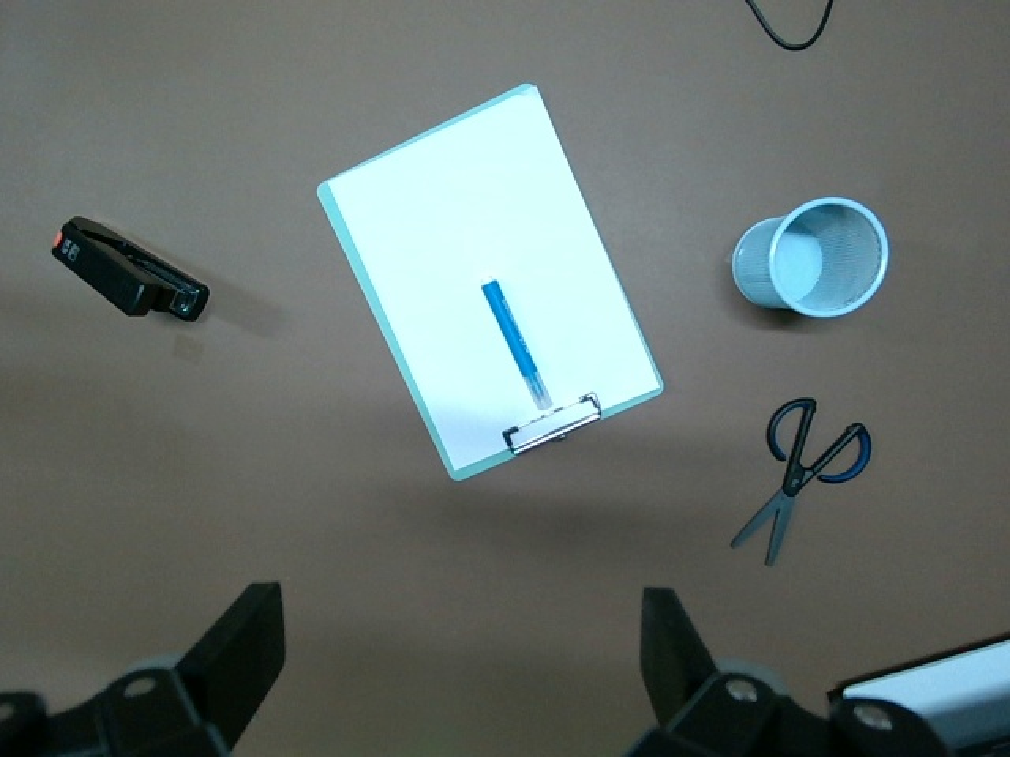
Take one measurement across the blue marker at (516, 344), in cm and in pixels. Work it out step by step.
True span ≈ 12.8 cm
Edges: (488, 282), (545, 407)
Span in the image = √((545 − 488)² + (407 − 282)²) = 137 px
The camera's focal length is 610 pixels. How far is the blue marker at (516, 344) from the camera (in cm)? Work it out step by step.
Distance from the camera = focal length × true span / span in the image = 610 × 12.8 / 137 = 57.0 cm
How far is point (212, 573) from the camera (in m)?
0.620
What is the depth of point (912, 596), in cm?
58.4
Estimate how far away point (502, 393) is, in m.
0.580
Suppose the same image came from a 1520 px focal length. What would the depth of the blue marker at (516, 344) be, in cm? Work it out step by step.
Distance from the camera = focal length × true span / span in the image = 1520 × 12.8 / 137 = 142.0 cm
